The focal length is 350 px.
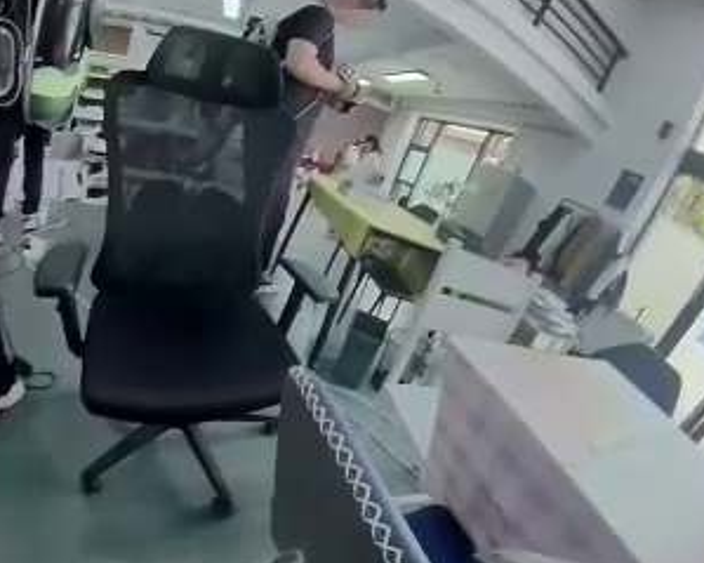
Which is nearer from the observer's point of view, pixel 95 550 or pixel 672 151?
pixel 95 550

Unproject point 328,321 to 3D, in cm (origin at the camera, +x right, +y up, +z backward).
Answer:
(-10.6, -17.5, -159.1)

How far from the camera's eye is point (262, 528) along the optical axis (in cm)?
83.9

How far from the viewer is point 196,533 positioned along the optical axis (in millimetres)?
767

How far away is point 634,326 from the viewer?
2830 millimetres

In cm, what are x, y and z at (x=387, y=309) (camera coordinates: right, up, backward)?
(22.9, -18.0, -233.3)

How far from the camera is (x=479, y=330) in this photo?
1007 mm

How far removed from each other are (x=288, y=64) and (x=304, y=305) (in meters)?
1.353

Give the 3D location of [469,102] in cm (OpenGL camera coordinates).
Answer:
(187.1, 308.0, -580.9)

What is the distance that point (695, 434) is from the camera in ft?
7.453

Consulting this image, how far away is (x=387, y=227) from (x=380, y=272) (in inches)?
21.19

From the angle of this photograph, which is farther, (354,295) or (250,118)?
(354,295)

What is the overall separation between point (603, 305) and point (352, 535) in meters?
3.864

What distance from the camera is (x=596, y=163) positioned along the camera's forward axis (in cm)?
379.9

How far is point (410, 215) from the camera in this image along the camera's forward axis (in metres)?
2.170

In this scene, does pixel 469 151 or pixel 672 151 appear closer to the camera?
pixel 672 151

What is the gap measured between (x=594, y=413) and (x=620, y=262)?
10.824 ft

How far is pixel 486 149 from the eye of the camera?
575.4 cm

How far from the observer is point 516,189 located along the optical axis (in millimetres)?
4482

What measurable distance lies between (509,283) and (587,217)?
321.9cm

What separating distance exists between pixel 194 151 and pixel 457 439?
37.12 inches

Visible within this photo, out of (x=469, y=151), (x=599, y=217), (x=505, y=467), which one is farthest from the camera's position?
(x=469, y=151)

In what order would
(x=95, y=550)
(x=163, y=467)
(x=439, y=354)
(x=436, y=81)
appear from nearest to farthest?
(x=95, y=550) → (x=163, y=467) → (x=439, y=354) → (x=436, y=81)
